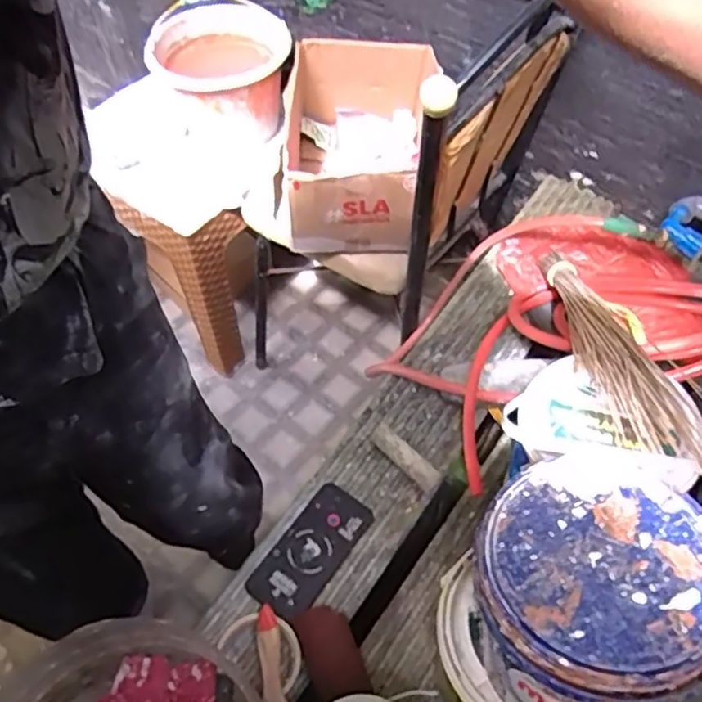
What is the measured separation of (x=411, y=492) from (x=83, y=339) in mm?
485

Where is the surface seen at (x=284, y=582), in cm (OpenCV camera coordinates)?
(-7.8, 27.1, 75.9)

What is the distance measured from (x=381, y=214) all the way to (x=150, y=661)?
0.708m

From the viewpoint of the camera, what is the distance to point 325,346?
62.96 inches

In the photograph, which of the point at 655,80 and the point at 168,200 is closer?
the point at 655,80

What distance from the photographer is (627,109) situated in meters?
1.002

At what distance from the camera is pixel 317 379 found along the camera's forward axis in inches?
61.24

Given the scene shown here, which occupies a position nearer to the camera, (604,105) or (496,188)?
(604,105)

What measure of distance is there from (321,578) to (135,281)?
1.341ft

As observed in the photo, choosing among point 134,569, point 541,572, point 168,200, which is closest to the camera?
point 541,572

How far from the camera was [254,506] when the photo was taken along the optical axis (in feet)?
3.199

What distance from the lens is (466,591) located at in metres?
0.580

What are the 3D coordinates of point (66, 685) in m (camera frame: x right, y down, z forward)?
(-0.263, 0.309, 0.600)

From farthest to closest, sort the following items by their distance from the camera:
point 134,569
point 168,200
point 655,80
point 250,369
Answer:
point 250,369, point 168,200, point 134,569, point 655,80

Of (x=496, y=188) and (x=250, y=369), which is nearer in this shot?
(x=496, y=188)

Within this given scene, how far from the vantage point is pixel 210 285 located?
52.58 inches

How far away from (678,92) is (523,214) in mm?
288

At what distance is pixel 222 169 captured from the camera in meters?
1.397

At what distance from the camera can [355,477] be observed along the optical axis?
85.0 cm

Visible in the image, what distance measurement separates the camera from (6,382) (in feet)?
1.539

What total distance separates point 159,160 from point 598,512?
1192mm

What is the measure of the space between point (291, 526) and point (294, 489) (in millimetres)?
585

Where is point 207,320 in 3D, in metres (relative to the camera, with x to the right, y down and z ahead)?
(-0.309, -0.066, 1.393)
